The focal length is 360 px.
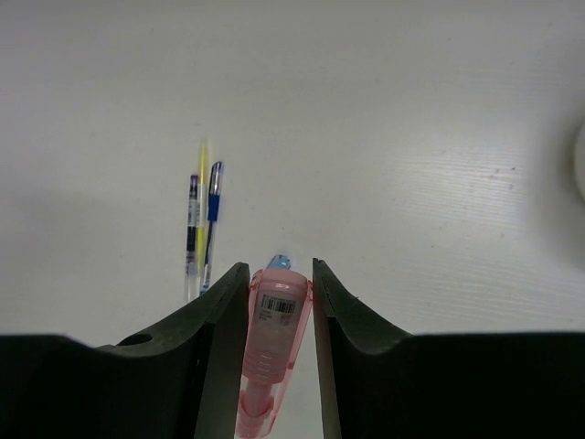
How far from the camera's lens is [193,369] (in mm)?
64

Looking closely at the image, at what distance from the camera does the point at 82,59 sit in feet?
1.530

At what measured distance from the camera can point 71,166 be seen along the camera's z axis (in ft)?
1.489

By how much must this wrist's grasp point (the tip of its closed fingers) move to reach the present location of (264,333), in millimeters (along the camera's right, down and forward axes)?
(-7, 27, 1)

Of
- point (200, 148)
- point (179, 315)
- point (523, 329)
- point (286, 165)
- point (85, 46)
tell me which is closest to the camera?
point (179, 315)

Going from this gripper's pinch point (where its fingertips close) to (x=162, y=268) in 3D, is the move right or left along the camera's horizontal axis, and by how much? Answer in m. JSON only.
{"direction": "left", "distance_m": 0.143}

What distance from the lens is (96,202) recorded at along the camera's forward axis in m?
0.438

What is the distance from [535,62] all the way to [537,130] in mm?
63

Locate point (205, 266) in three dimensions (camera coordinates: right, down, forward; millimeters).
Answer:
(-95, 47, 387)

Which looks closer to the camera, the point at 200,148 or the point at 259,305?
the point at 259,305

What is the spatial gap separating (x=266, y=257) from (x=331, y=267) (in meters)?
0.068

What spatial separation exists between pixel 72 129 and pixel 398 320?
453mm

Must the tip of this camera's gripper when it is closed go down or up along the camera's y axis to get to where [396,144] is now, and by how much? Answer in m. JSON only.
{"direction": "up", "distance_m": 0.094}

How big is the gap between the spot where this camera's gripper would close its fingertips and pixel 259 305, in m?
0.017

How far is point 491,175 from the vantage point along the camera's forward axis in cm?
32.5

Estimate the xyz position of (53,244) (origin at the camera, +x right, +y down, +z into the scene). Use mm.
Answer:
(-303, 28, 450)

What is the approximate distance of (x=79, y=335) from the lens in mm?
426

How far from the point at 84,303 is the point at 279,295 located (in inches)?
15.01

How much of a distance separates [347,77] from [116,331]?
38.0 cm

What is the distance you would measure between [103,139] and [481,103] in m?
0.425

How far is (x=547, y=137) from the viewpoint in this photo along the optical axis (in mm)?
316

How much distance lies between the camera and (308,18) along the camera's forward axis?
1.269ft

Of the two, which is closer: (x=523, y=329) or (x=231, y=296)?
(x=231, y=296)

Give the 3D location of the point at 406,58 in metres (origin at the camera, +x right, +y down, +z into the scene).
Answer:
(0.111, -0.162, 0.355)

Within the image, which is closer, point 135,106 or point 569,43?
point 569,43

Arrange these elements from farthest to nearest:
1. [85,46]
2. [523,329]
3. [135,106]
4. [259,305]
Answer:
[85,46]
[135,106]
[523,329]
[259,305]

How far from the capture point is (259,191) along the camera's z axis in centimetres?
38.3
